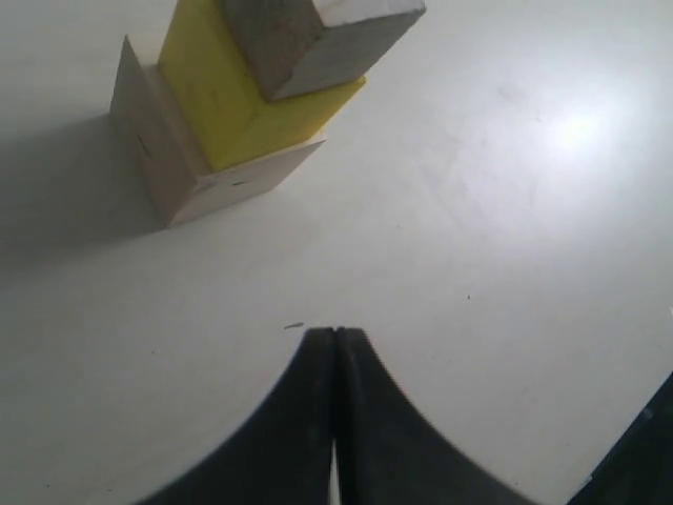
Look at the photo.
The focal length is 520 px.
- lens-to-pixel (46, 443) distance: 25cm
- more distant: pixel (260, 462) or pixel (215, 63): Pixel (215, 63)
- pixel (255, 150) distance from lens: 25cm
- pixel (537, 367) depth (from camera): 42cm
- depth at pixel (335, 308): 35cm
- estimated 3D distance, pixel (215, 63) to pixel (260, 462): 18cm
- est. distance pixel (529, 155) to pixel (255, 150): 33cm
- camera depth of pixel (529, 155): 49cm
